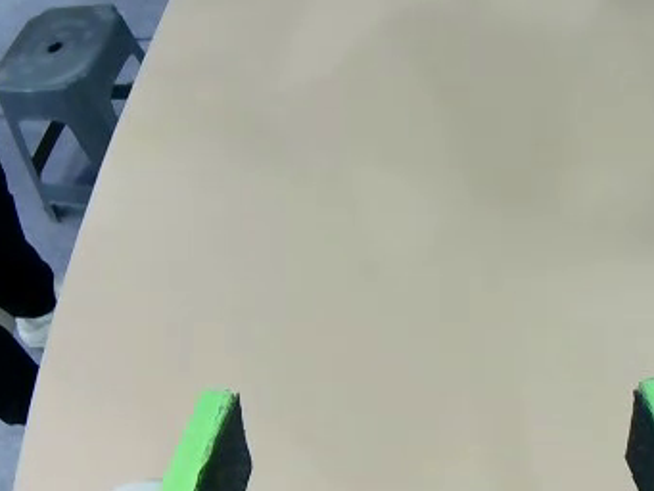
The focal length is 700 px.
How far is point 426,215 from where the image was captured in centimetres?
44.6

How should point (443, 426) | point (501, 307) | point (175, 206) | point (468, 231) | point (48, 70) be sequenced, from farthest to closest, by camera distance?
point (48, 70) → point (175, 206) → point (468, 231) → point (501, 307) → point (443, 426)

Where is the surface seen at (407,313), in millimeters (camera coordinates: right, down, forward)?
(47, 41, 411)

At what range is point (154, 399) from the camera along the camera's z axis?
402 millimetres

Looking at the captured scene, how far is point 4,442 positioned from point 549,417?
134.8 cm

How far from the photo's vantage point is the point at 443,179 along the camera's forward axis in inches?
18.11

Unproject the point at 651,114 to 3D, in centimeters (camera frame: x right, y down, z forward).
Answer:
(23.7, -9.7, 46.6)

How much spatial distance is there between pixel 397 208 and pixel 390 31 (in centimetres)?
18.0

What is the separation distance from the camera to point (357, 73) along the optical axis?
52.8cm

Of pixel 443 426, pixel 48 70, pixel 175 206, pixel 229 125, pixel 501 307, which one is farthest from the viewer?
pixel 48 70

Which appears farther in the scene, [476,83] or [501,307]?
[476,83]

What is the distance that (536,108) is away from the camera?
485 mm

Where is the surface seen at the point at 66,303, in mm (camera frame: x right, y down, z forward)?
(-177, 40, 448)

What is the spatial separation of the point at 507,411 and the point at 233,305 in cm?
17.7

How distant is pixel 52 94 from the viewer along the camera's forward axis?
1.311 metres

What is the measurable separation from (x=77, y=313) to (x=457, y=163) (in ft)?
0.903

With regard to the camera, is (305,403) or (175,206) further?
(175,206)

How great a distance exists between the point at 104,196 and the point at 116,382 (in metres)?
0.149

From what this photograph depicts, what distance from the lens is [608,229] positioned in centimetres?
42.0

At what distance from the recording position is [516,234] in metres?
0.428

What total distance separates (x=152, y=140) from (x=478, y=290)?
10.73 inches

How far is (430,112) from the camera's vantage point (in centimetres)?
49.5
